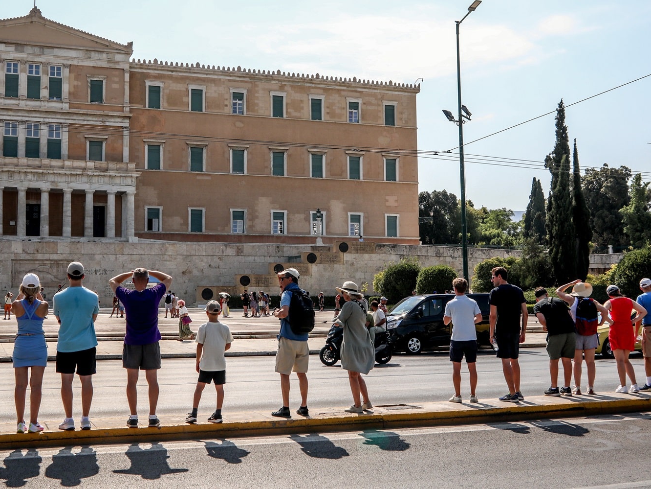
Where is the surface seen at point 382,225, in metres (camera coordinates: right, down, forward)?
(4.08, -1.33, 53.76)

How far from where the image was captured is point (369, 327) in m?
15.6

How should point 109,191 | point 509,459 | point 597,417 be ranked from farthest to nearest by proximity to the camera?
1. point 109,191
2. point 597,417
3. point 509,459

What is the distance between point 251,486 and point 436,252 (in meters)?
39.7

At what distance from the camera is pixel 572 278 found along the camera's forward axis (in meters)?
39.8

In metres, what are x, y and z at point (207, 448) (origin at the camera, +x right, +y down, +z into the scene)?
(-1.17, 2.02, 7.44)

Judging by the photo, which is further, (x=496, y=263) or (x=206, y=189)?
(x=206, y=189)

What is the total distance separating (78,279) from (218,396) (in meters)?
1.99

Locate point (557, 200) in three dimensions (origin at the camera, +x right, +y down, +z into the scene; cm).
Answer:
(1251, -238, 4055)

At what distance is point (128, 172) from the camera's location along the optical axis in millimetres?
46611

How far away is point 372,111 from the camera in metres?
54.1

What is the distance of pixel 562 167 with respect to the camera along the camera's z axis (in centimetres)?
4077

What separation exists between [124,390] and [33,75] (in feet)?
133

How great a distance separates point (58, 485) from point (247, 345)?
15208 mm

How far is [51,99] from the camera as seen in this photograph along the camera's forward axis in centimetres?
4700

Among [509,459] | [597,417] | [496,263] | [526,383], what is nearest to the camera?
[509,459]

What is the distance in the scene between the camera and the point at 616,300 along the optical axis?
1086 cm

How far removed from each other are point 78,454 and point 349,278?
35.6m

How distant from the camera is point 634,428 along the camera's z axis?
863cm

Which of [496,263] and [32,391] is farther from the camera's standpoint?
[496,263]

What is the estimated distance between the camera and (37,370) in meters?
7.75

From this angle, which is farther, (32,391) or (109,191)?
(109,191)

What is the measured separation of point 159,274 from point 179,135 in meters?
42.6
